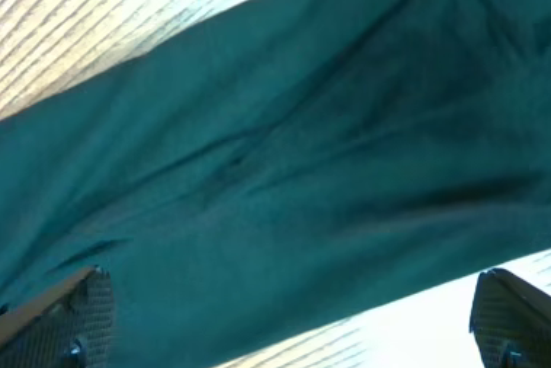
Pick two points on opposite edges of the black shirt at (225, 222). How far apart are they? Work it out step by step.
Physical size ≈ 21.5 cm
Endpoints: (157, 46), (273, 343)
Apparent size = √((273 - 157)² + (343 - 46)²) = 319 px
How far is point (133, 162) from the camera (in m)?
0.297
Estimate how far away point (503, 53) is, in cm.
24.2
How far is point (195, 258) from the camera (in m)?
0.316
